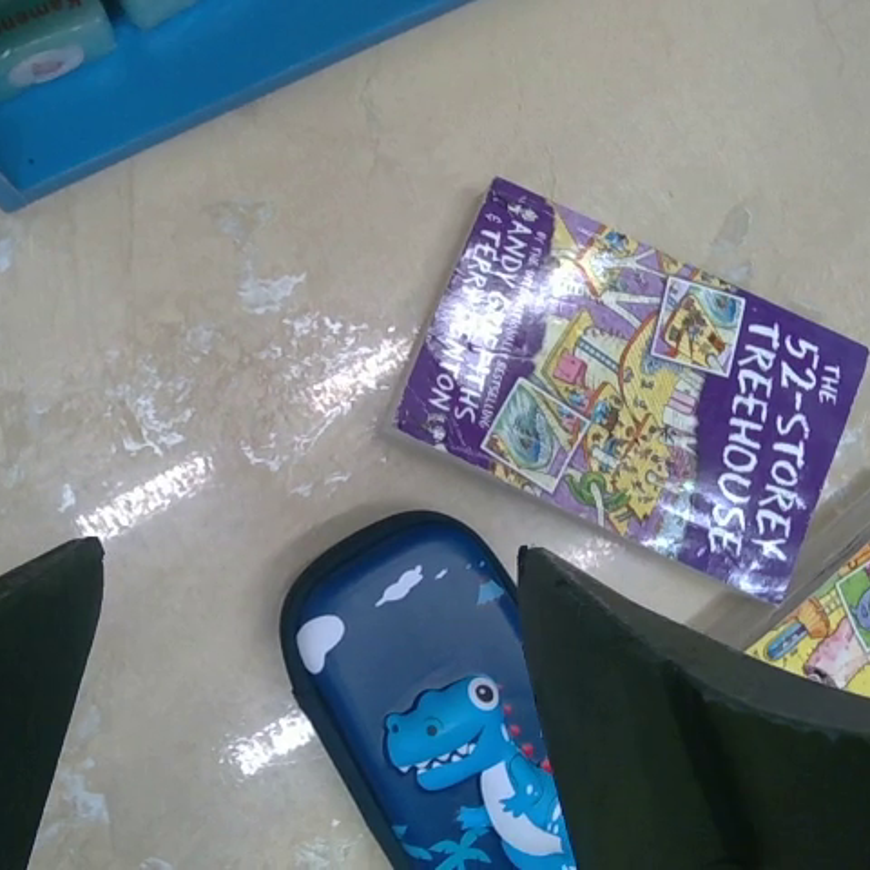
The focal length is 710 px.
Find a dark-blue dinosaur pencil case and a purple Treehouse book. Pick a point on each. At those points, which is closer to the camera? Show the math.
Dark-blue dinosaur pencil case: at (443, 716), depth: about 28.8 cm
Purple Treehouse book: at (642, 417), depth: about 32.0 cm
Comparison: 28.8 < 32.0
Closer to the camera: dark-blue dinosaur pencil case
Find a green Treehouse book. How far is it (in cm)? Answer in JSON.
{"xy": [860, 626], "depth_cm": 31.8}
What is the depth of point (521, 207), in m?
0.324
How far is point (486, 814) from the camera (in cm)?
29.0
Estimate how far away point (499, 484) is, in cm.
33.9
